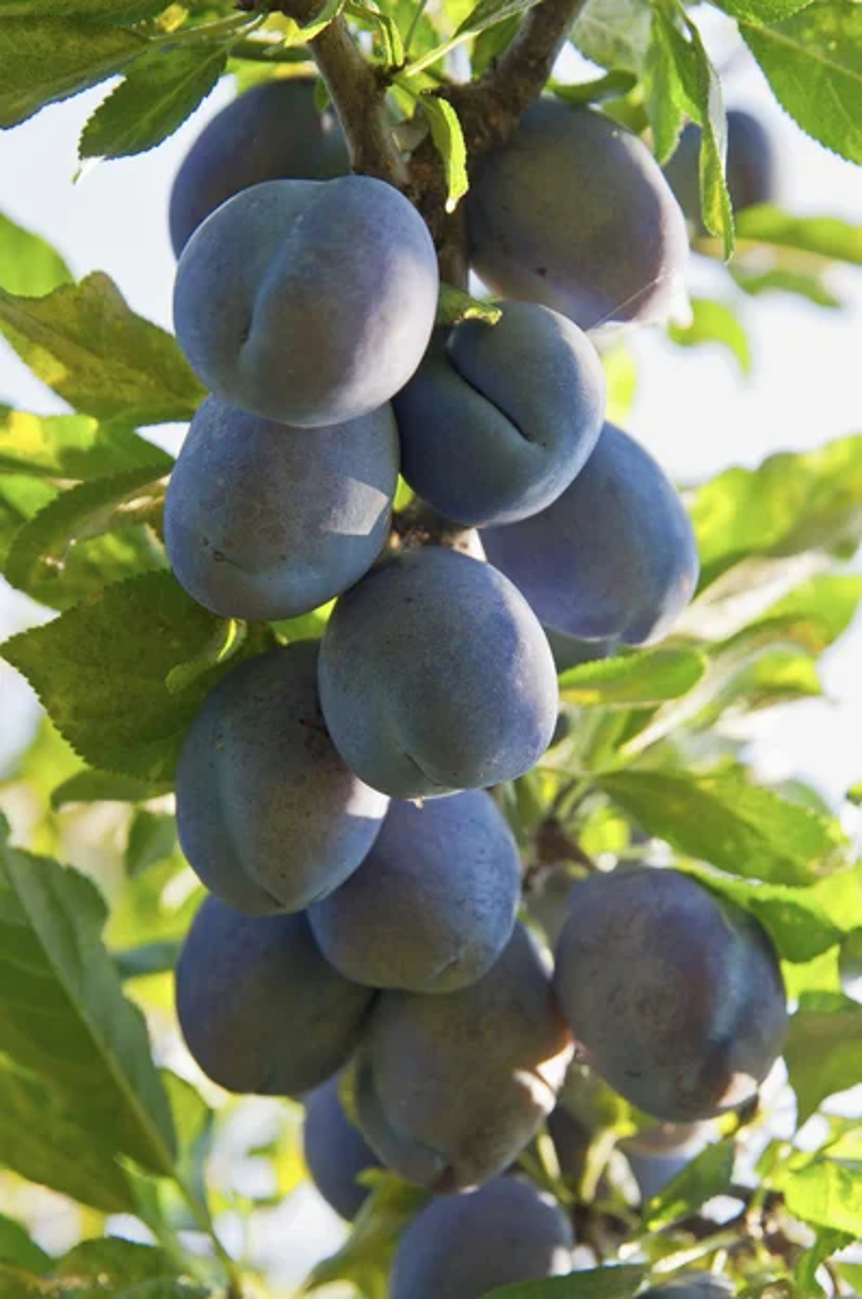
Please report the distance between the lens and the green leaf seen at column 728, row 823. I need it in metres. Return JSON. Answer: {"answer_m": 0.505}
Please report the distance between the lens and the spot at pixel column 83, row 464. I need it in metres. Return JSON. Answer: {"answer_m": 0.493}
Please report the distance between the lens and the blue-purple plum seen at column 271, row 789. I need it in metres. Return JSON. Answer: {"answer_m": 0.425}
Please report the distance between the lens and the spot at pixel column 384, row 302. I need it in metres. Return JSON. Answer: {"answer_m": 0.371}
Please report the distance between the lens and the spot at pixel column 371, row 451. I need it in metres. Return JSON. Answer: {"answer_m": 0.398}
Please report the distance between the lens and the spot at pixel column 83, row 340. I need it in metres. Return JSON. Answer: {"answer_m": 0.461}
How far is it from the green leaf seen at column 728, row 823 over to the spot at pixel column 371, row 451? I need it in metres. Return JSON. Answer: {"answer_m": 0.144}
How much is the distance from the spot at pixel column 384, row 302 to the blue-purple plum seen at column 271, row 789? I need it in metres. Return JSON. Answer: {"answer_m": 0.096}
